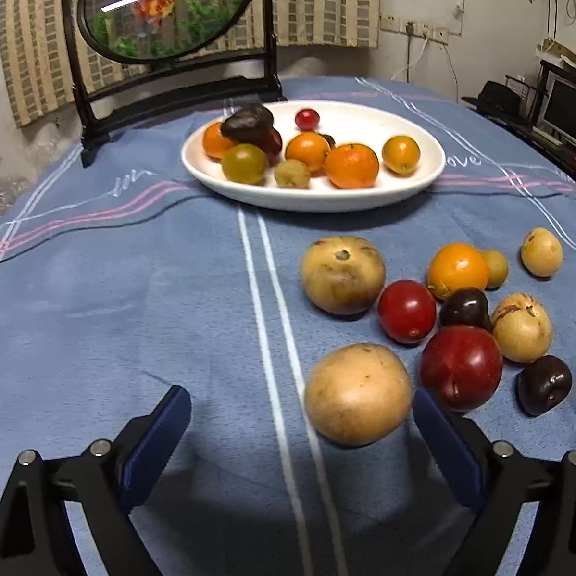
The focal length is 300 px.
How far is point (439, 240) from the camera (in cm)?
19.9
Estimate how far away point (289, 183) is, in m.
0.215
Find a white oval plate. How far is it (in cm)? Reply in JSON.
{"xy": [316, 202], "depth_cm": 18.4}
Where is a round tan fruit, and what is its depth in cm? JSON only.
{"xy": [357, 393], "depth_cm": 10.4}
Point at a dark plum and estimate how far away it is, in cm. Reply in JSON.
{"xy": [544, 385], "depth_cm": 10.5}
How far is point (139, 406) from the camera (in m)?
0.125
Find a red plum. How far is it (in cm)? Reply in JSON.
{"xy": [462, 366], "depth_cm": 10.2}
